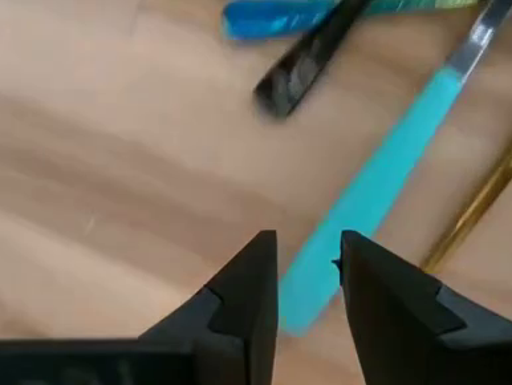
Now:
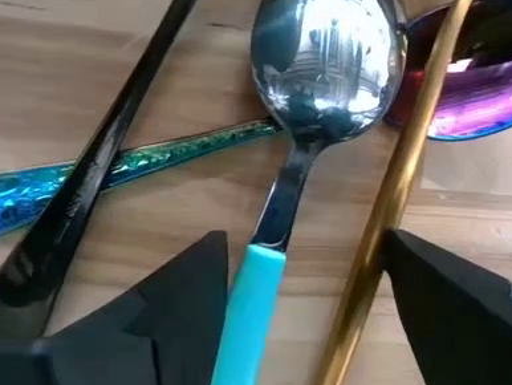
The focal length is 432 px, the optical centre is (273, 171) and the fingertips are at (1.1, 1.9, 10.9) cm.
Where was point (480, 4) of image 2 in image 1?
out of view
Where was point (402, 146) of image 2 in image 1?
out of view
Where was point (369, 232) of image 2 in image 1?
out of view
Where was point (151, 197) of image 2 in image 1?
[388, 30]
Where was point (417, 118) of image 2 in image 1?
out of view
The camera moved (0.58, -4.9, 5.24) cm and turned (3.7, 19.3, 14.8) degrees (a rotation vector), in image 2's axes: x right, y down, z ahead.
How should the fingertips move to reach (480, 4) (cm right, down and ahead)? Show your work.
Same point in image 1: out of view, so can't triangulate
Estimated depth ≈ 10.5 cm
Right of the camera = (x - centre x) * depth / focal length = (480 - 273) * 10.5 / 432 = 5.0 cm
Down from the camera = (y - centre y) * depth / focal length = (4 - 171) * 10.5 / 432 = -4.1 cm
Offset = (right, down, depth) - fingertips = (5.0, -4.1, 10.5) - (1.1, 1.9, 10.9) = (3.9, -6.0, -0.4) cm
Between the fingers? no
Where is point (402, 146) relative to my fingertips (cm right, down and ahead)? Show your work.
Same point in image 1: out of view, so can't triangulate
Estimated depth ≈ 10.0 cm
Right of the camera = (x - centre x) * depth / focal length = (402 - 273) * 10.0 / 432 = 3.0 cm
Down from the camera = (y - centre y) * depth / focal length = (146 - 171) * 10.0 / 432 = -0.6 cm
Offset = (right, down, depth) - fingertips = (3.0, -0.6, 10.0) - (1.1, 1.9, 10.9) = (1.9, -2.5, -0.9) cm
Between the fingers? no
